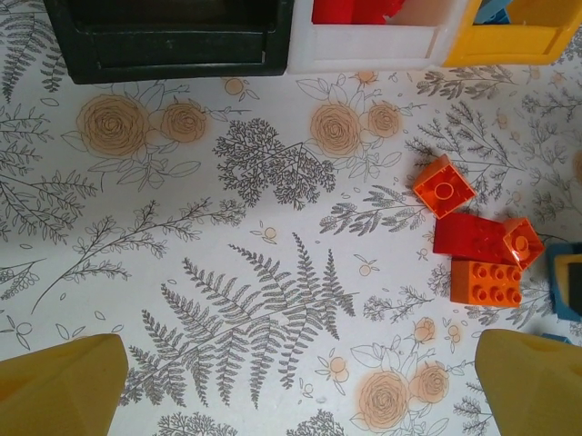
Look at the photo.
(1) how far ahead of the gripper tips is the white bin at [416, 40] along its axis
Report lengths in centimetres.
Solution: Roughly 20 cm.
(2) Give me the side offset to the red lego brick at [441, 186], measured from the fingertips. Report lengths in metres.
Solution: Right by 0.11 m.
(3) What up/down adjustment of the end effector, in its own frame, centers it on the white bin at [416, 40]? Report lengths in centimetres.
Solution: Up by 8 cm.
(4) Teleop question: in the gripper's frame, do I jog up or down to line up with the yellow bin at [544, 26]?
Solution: Up.
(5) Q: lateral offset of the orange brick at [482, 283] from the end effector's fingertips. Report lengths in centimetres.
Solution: Right by 14 cm.
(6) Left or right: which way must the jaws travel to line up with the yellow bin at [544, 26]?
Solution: Right.
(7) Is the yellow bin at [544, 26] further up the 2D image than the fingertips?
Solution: Yes.
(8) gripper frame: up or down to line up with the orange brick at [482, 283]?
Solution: Down.
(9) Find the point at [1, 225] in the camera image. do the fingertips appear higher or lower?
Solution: Lower.
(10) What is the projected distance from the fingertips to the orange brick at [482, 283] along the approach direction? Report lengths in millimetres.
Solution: Roughly 142 mm.
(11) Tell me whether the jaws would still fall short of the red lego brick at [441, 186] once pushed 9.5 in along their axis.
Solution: No.
